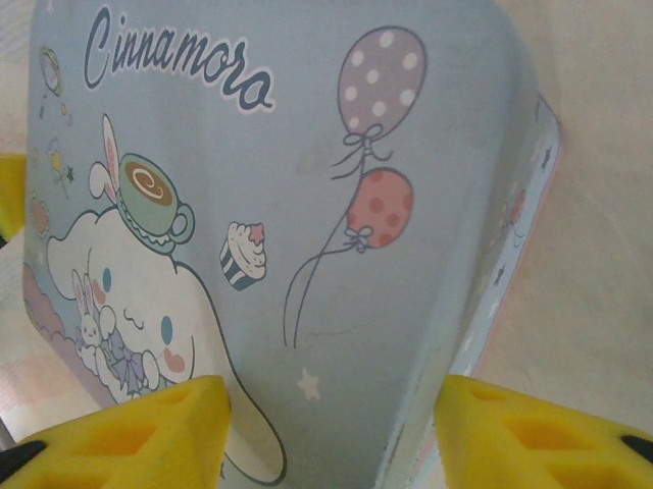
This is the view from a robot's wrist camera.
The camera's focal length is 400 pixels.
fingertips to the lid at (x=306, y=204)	4.5 cm
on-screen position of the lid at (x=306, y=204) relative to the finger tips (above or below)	above
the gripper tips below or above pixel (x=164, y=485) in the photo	above
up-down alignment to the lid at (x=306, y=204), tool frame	up: 4.5 cm
